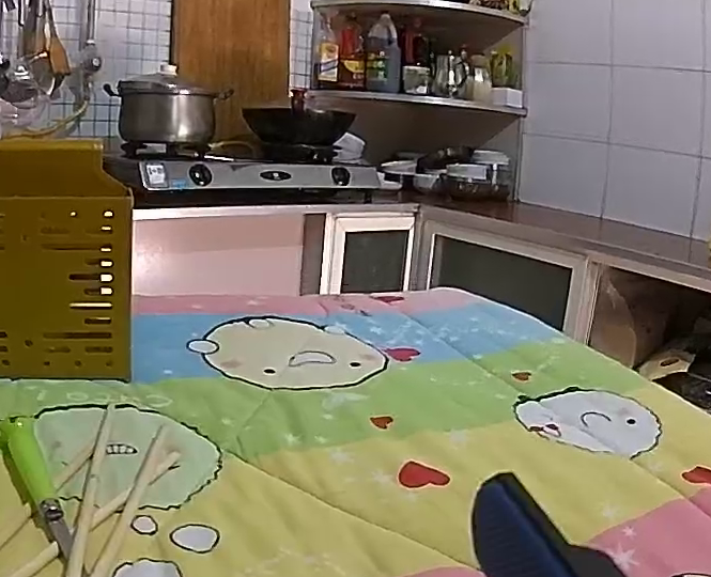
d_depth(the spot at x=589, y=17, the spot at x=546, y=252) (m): 0.40
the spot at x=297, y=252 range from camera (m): 1.68
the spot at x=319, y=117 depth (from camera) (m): 1.72
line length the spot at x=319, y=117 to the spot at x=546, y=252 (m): 0.69
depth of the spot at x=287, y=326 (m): 0.56
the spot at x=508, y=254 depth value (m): 1.65
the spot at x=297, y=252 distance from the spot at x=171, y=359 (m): 1.21
